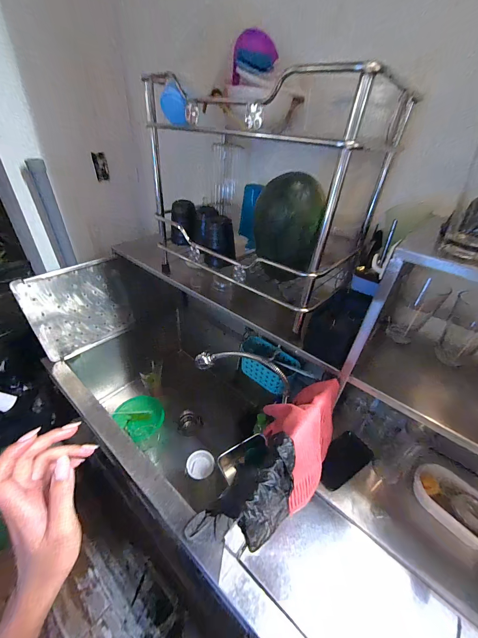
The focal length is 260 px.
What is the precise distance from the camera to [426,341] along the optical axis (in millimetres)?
567

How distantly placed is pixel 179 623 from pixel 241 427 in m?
0.706

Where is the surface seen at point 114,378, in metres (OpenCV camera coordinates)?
(-0.528, 0.254, 1.116)

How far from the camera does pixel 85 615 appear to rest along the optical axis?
0.965 m

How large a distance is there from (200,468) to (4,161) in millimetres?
1067

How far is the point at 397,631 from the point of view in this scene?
555 millimetres

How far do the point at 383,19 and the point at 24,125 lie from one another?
0.950 meters

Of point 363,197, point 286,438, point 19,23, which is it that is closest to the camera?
point 286,438

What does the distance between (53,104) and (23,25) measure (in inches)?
6.34

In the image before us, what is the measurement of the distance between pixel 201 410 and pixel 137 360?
363 mm

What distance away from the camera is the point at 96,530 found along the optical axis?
1.195 meters

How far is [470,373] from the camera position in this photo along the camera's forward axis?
535 millimetres

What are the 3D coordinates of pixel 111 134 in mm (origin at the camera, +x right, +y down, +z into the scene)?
(-477, -685, 979)

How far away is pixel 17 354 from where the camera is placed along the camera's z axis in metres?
1.165

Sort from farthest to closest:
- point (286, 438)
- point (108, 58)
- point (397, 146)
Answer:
1. point (108, 58)
2. point (397, 146)
3. point (286, 438)

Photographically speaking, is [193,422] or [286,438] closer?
[286,438]

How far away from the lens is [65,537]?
0.239 meters

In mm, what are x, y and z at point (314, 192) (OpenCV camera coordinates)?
(118, -198, 413)

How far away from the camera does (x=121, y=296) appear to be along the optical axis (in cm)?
101.1

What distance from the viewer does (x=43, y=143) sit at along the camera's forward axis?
0.825m

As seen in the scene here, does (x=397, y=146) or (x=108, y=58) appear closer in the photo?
(x=397, y=146)

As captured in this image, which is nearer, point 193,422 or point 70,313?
point 70,313

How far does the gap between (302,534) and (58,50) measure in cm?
143.1
